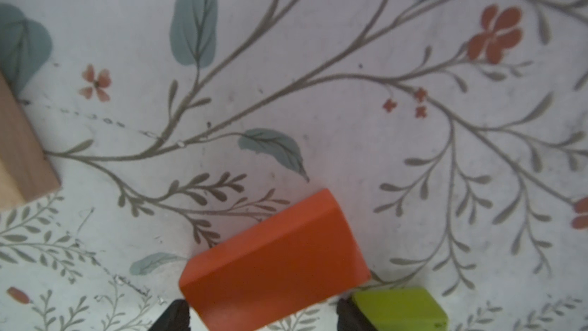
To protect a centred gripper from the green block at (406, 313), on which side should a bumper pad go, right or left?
right
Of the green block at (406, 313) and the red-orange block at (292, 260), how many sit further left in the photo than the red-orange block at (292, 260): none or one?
none
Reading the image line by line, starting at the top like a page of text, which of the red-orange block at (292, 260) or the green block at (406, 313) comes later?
the green block
